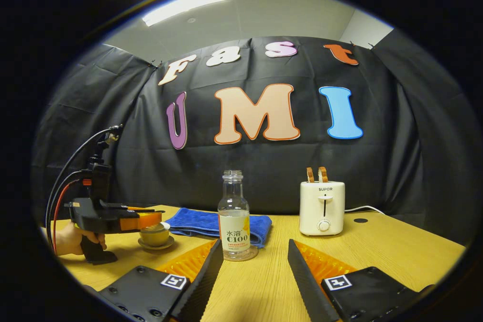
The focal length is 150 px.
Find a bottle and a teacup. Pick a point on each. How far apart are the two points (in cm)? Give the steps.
Bottle: at (234, 215), depth ≈ 27.2 cm
Teacup: at (154, 235), depth ≈ 24.6 cm
Offset across the image ≈ 19.1 cm
Depth offset = 27.2 − 24.6 = 2.6 cm
Straight-line distance = √(offset across the image² + depth offset²) = √(19.1² + 2.6²) = 19.3 cm
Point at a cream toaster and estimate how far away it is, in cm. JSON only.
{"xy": [322, 208], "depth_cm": 36.2}
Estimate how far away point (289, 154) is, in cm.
59.6
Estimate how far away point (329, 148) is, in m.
0.56
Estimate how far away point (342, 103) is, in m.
0.54
